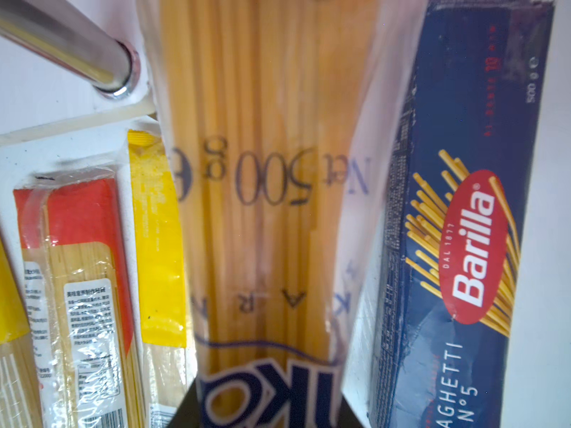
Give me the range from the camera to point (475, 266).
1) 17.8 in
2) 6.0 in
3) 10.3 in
2
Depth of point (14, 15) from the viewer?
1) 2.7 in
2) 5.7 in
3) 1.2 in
1
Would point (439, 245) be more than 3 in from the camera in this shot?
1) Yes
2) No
1
